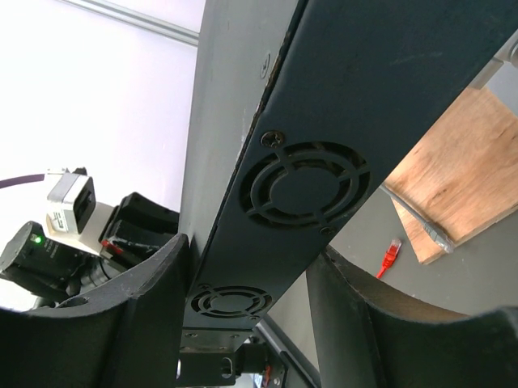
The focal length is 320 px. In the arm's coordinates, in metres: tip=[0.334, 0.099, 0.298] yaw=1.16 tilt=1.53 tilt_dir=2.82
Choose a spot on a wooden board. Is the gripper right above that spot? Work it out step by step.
Wooden board: at (457, 177)
Going straight down, the gripper lands at: (250, 239)
Gap right in the picture ≈ -0.040 m, ignoring height (the point only appears right of the landing spot because of the viewpoint)
Gap up in the picture ≈ 0.152 m
Picture right, in the arm's axes = (cos(yaw), sin(yaw)) = (cos(1.16), sin(1.16)) = (0.399, 0.917)
Picture up, in the arm's axes = (-sin(yaw), cos(yaw)) = (-0.917, 0.399)
Move = gap right · picture right + gap up · picture up = -0.040 · (0.399, 0.917) + 0.152 · (-0.917, 0.399) = (-0.155, 0.024) m
Target = tip + move = (0.334, 0.099) + (-0.155, 0.024) = (0.179, 0.123) m
Length of the move = √((-0.155)² + 0.024²) = 0.157 m
Lined up (within 0.02 m)? 0.157 ≥ 0.02, so no
